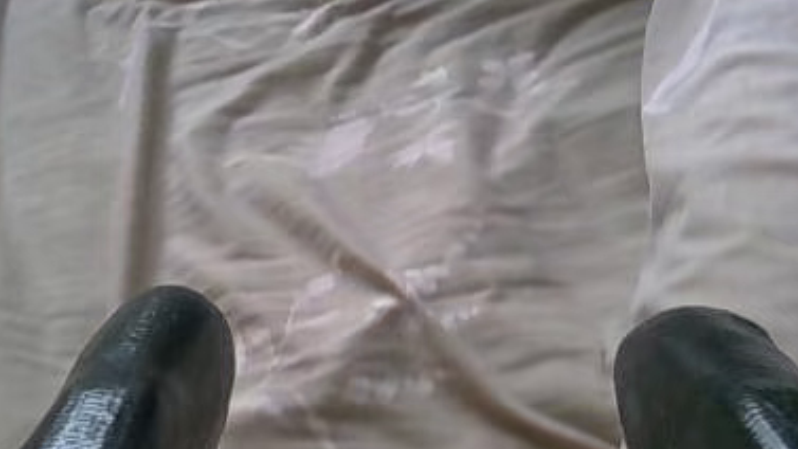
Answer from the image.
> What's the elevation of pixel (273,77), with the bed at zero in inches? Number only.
0.0
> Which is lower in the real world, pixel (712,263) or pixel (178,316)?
pixel (712,263)
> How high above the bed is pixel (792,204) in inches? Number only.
4.5
